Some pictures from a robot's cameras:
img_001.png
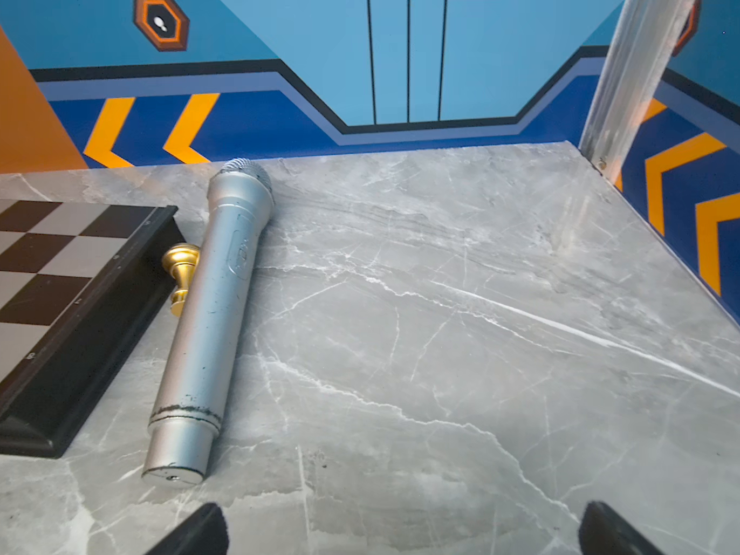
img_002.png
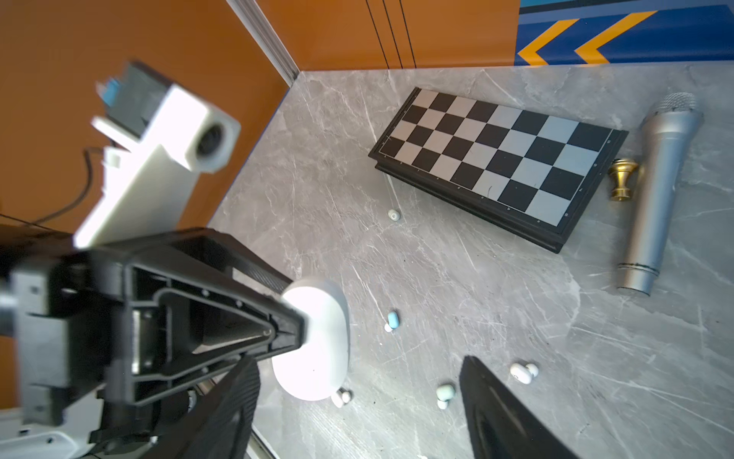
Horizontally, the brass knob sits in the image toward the right.
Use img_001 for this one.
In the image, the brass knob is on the left.
